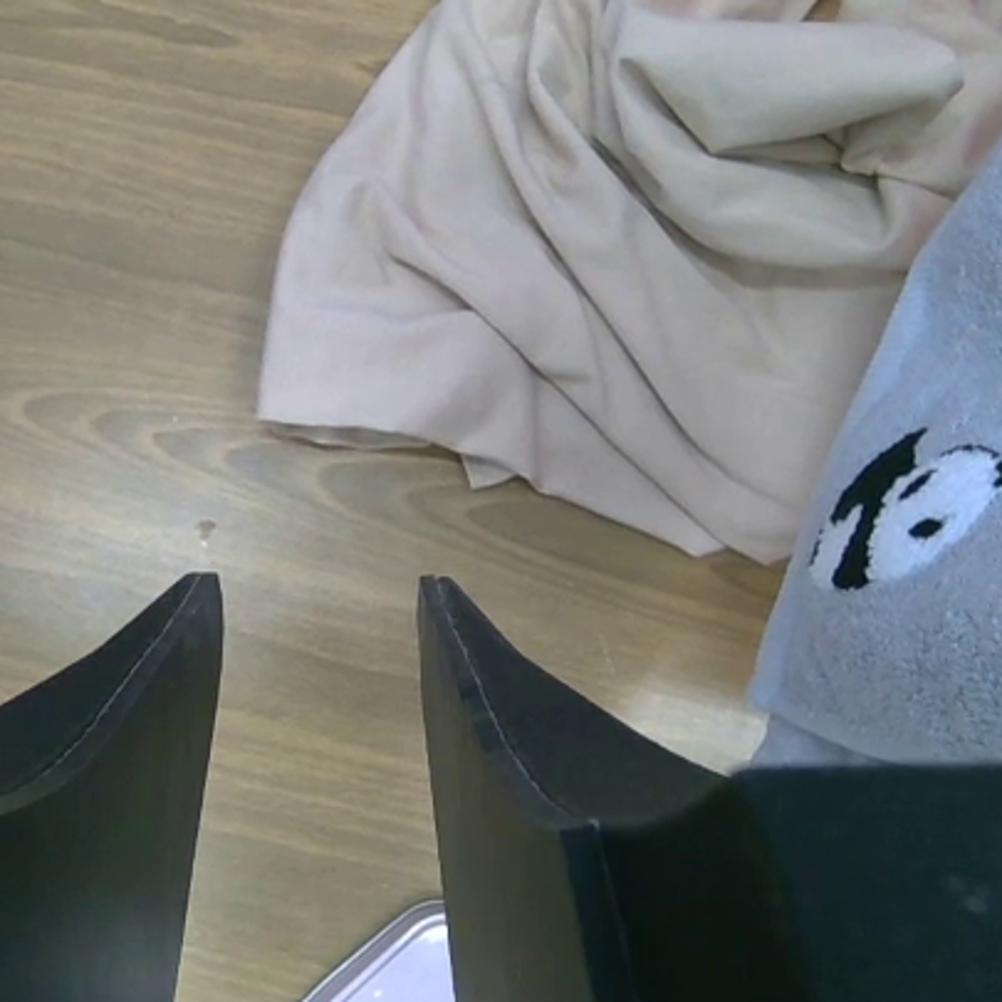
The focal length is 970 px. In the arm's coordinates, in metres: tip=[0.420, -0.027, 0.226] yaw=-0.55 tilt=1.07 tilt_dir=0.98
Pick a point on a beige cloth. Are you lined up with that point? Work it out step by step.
Beige cloth: at (602, 243)
Spot straight below the gripper: (296, 637)
Gap right in the picture: about 0.108 m
Gap up in the picture: about 0.140 m
Picture right, in the arm's axes = (cos(yaw), sin(yaw)) = (cos(-0.55), sin(-0.55)) = (0.853, -0.523)
Picture up, in the arm's axes = (-sin(yaw), cos(yaw)) = (0.523, 0.853)
Move = gap right * picture right + gap up * picture up = 0.108 * (0.853, -0.523) + 0.140 * (0.523, 0.853) = (0.165, 0.063) m
Goal = tip + move = (0.420, -0.027) + (0.165, 0.063) = (0.585, 0.036) m
Distance to move = sqrt(0.165^2 + 0.063^2) = 0.177 m
Lined up (within 0.02 m)? 0.177 >= 0.02, so no
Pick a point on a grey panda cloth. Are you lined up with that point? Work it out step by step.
Grey panda cloth: at (958, 614)
Spot straight below the gripper: (296, 637)
Gap right in the picture: about 0.123 m
Gap up in the picture: about -0.001 m
Picture right, in the arm's axes = (cos(yaw), sin(yaw)) = (cos(-0.55), sin(-0.55)) = (0.853, -0.523)
Picture up, in the arm's axes = (-sin(yaw), cos(yaw)) = (0.523, 0.853)
Move = gap right * picture right + gap up * picture up = 0.123 * (0.853, -0.523) + (-0.001) * (0.523, 0.853) = (0.104, -0.065) m
Goal = tip + move = (0.420, -0.027) + (0.104, -0.065) = (0.524, -0.092) m
Distance to move = sqrt(0.104^2 + (-0.065)^2) = 0.123 m
Lined up (within 0.02 m)? 0.123 >= 0.02, so no
